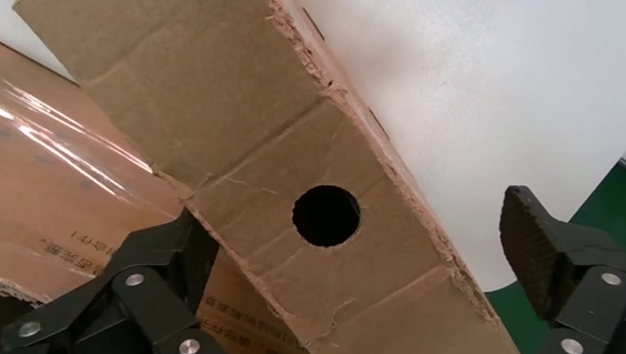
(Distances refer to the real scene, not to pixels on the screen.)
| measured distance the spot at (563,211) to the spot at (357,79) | 0.214 meters. |
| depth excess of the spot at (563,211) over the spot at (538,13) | 0.061 meters. |
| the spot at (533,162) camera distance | 0.390 meters. |
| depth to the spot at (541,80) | 0.366 meters. |
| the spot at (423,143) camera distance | 0.380 meters. |
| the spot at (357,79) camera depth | 0.358 meters. |
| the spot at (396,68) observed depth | 0.357 meters. |
